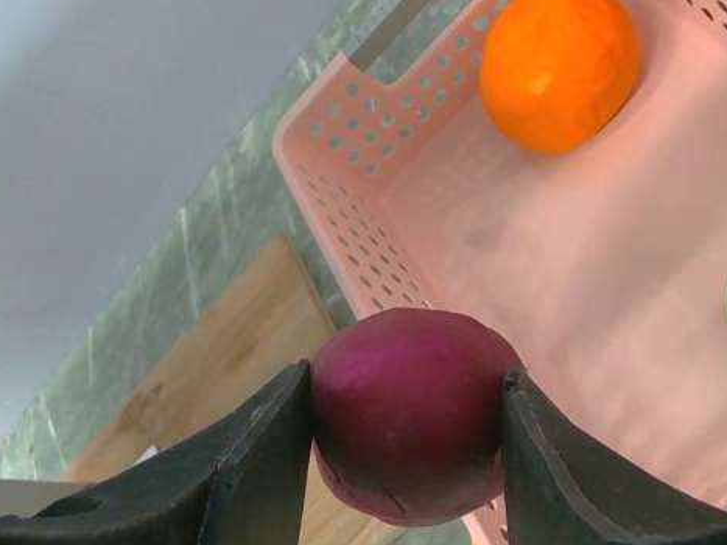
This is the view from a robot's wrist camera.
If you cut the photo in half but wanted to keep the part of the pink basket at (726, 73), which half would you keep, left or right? Right
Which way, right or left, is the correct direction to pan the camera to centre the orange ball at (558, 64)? Right
